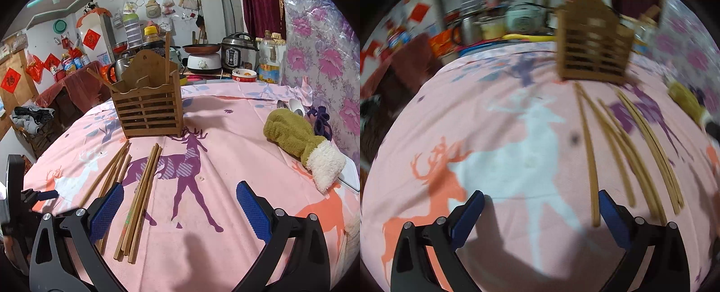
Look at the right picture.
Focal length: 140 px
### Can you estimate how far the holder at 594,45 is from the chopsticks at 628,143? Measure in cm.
17.7 centimetres

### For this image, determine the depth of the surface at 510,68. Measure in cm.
24.4 centimetres

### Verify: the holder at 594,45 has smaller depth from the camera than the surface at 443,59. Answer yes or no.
yes

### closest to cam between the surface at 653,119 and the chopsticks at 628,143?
the chopsticks at 628,143

